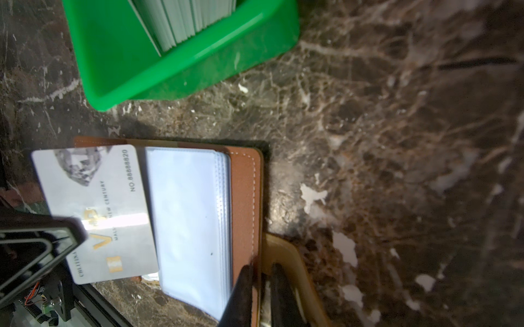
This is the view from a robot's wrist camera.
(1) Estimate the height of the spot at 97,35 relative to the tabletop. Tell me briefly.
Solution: It's 34 millimetres up.
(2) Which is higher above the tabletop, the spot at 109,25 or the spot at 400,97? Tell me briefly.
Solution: It's the spot at 109,25.
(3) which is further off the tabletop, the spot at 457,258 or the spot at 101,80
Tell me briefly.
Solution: It's the spot at 101,80.
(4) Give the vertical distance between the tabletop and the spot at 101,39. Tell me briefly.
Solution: It's 33 millimetres up.
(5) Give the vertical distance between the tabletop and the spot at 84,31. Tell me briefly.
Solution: It's 38 millimetres up.
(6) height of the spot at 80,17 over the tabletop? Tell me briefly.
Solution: It's 38 millimetres up.
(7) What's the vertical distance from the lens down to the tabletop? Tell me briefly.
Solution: The camera is at 82 millimetres.
